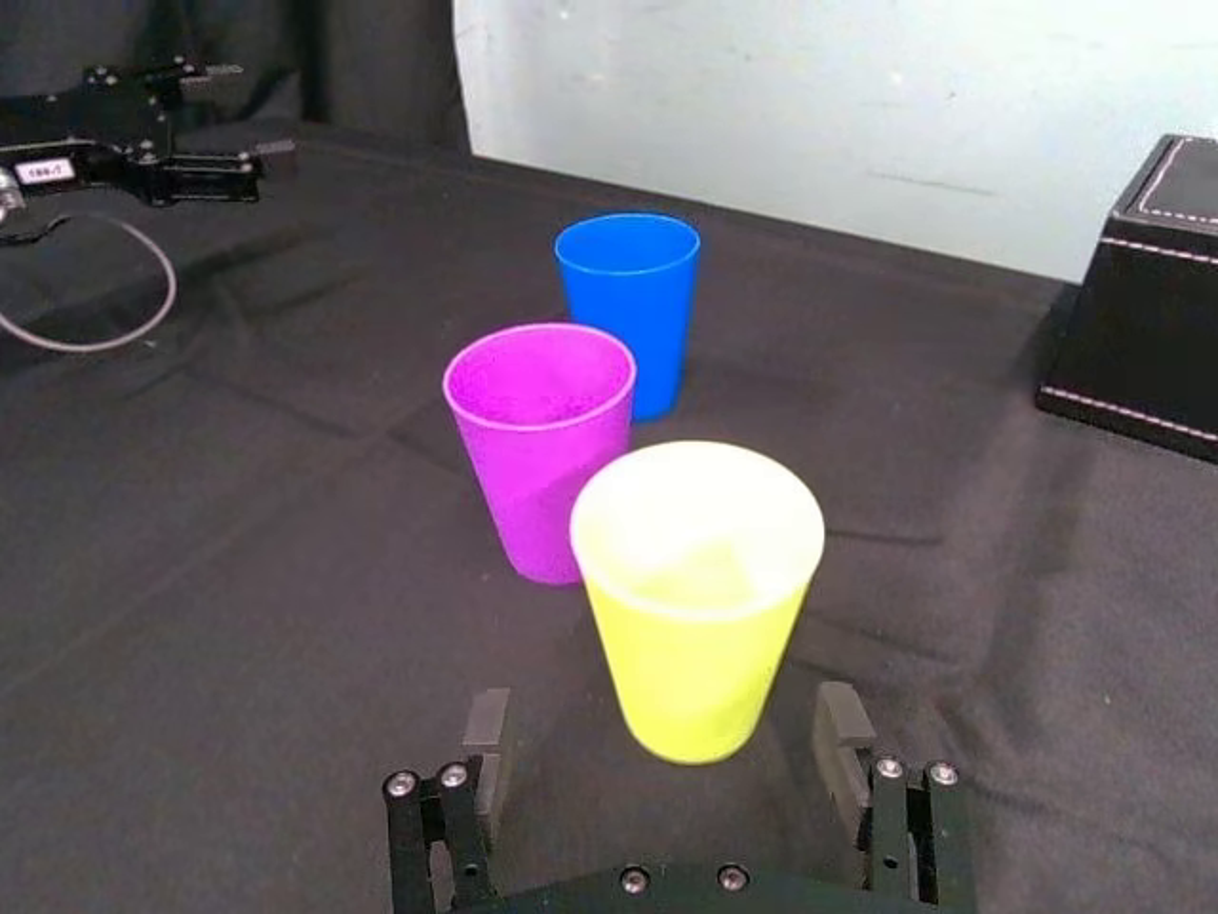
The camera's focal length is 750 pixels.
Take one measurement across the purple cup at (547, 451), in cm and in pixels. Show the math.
True span ≈ 5.3 cm
Edge pixels: (478, 478), (628, 421)
Apparent span = √((628 − 478)² + (478 − 421)²) = 160 px
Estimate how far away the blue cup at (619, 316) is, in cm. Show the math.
True span ≈ 5.2 cm
Edge pixels: (571, 316), (689, 316)
Apparent span = 689 − 571 = 118 px
Distance from the camera = focal length × true span ÷ apparent span = 750 × 5.2 ÷ 118 = 33.1 cm
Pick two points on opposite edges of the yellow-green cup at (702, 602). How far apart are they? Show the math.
True span ≈ 5.6 cm
Edge pixels: (574, 554), (788, 635)
Apparent span = √((788 − 574)² + (635 − 554)²) = 229 px
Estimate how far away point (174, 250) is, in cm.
55.0
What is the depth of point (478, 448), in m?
0.238
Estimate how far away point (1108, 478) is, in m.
0.318
